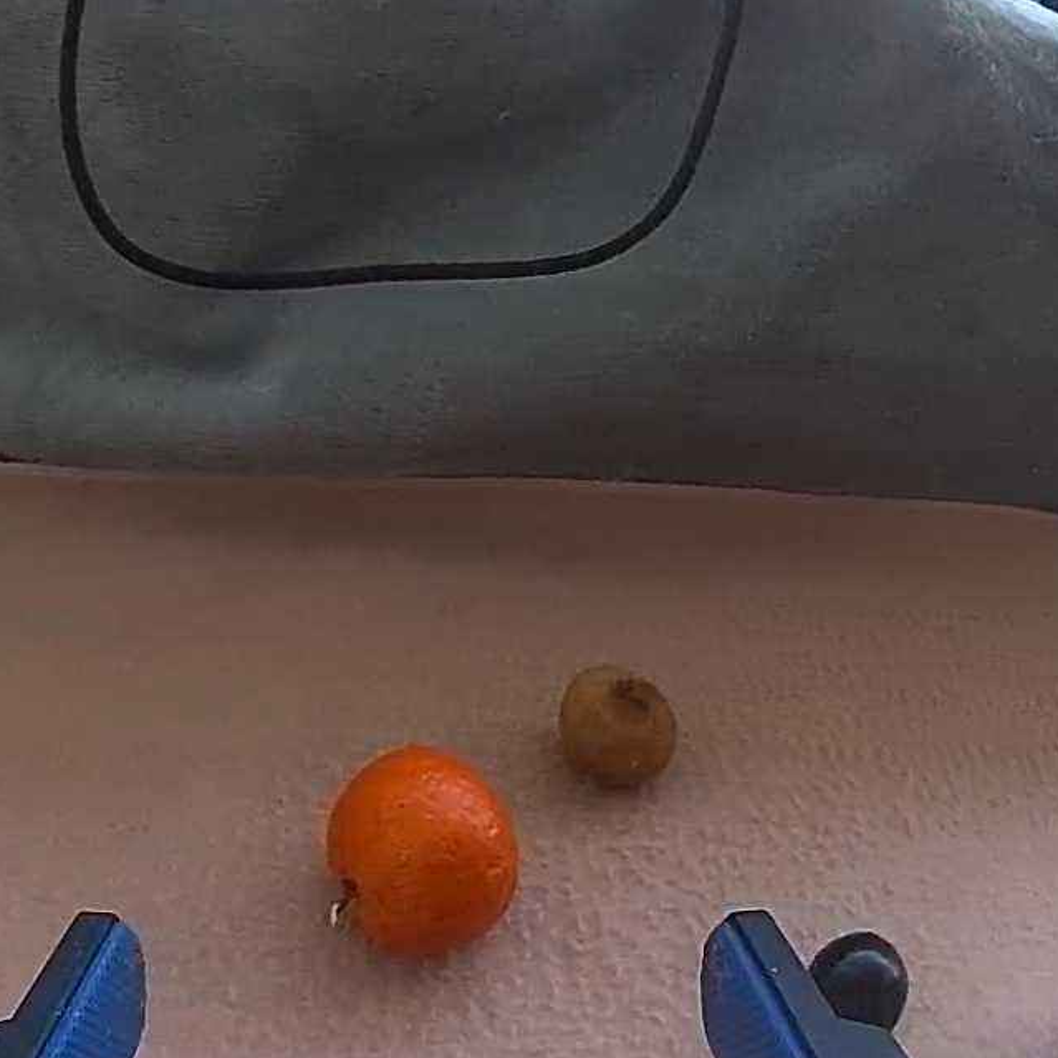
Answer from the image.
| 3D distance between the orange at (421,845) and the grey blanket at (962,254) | 22.1 centimetres |
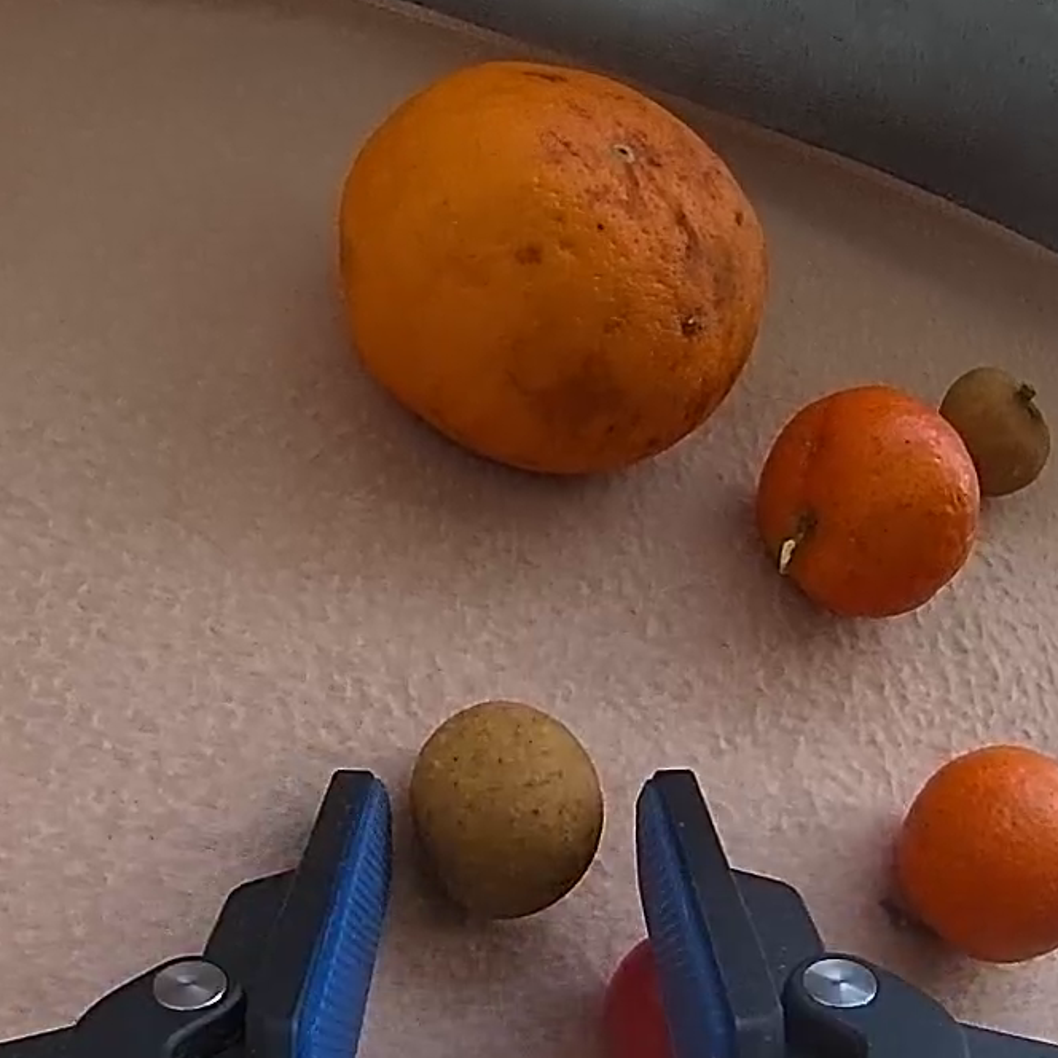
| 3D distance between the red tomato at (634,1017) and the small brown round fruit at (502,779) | 3.4 centimetres |
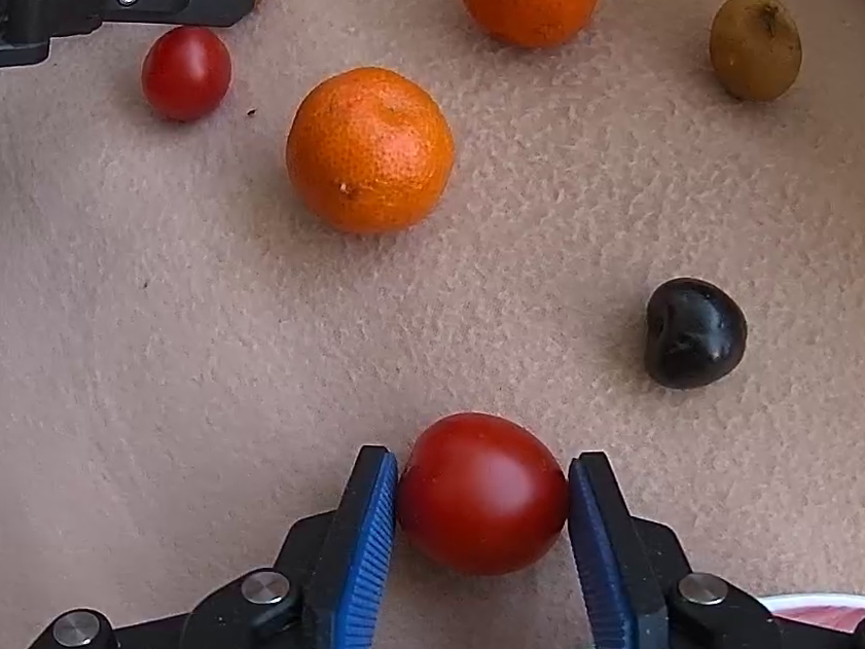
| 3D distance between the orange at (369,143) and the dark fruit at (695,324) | 7.6 centimetres |
